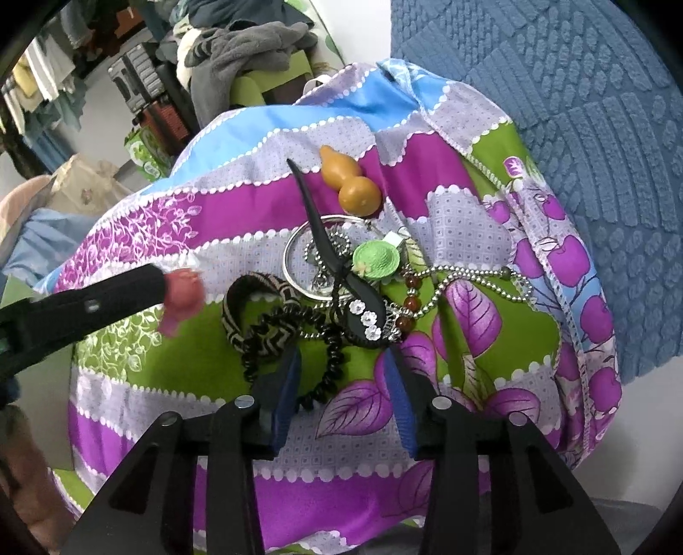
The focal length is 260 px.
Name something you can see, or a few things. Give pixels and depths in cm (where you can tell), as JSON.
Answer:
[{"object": "patterned band", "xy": [275, 343]}, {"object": "orange gourd", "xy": [351, 185], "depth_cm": 16.0}, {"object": "black hair stick", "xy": [324, 243], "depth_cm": 15.0}, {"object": "silver bangle", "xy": [295, 252]}, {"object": "green hat clip", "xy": [376, 258], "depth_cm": 14.0}, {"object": "bead chain", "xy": [482, 273]}]

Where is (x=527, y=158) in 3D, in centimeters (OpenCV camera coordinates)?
(10.9, -7.3, 10.9)

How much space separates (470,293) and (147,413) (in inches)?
8.12

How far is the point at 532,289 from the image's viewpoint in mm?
117

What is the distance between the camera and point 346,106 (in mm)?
225

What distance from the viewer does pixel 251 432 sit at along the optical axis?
65 millimetres

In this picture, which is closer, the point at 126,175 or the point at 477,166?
the point at 477,166

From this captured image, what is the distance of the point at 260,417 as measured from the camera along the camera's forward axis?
71 millimetres

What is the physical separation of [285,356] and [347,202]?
104 mm

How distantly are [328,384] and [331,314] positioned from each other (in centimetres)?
3.6

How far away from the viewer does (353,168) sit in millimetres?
172

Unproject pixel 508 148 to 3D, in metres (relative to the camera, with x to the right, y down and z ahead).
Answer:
(0.098, -0.079, 0.114)

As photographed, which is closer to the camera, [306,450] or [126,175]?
[306,450]

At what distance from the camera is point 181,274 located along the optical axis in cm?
10.4

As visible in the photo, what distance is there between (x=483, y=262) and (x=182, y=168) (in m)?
0.33

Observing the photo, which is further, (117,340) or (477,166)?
(117,340)

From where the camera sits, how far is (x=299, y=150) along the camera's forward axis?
8.16 inches

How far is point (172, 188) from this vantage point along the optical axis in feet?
0.67
